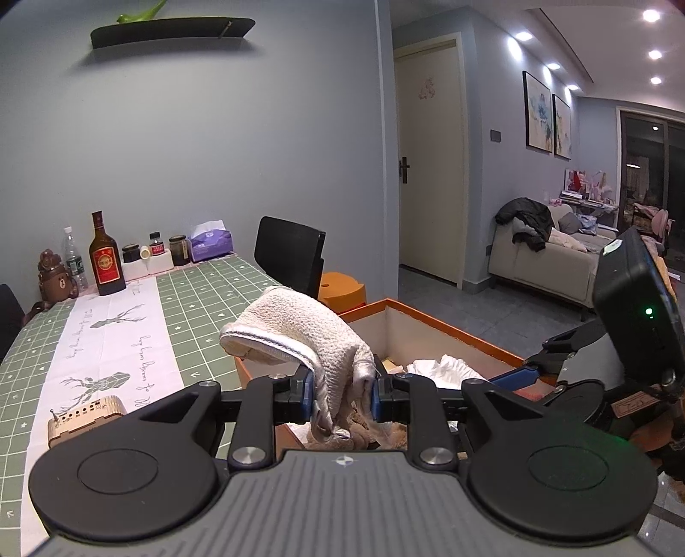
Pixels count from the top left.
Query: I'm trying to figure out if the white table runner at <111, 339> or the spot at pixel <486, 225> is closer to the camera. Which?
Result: The closer one is the white table runner at <111, 339>.
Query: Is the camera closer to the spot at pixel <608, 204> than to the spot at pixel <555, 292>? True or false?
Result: False.
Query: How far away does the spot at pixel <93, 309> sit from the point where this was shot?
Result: 69 cm.
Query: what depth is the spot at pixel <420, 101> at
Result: Estimated at 246 cm.
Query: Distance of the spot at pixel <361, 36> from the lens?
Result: The depth is 120 cm.
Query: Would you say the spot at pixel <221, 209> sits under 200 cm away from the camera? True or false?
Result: True.
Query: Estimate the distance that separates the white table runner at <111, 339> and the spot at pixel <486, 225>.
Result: Estimated: 253 cm.
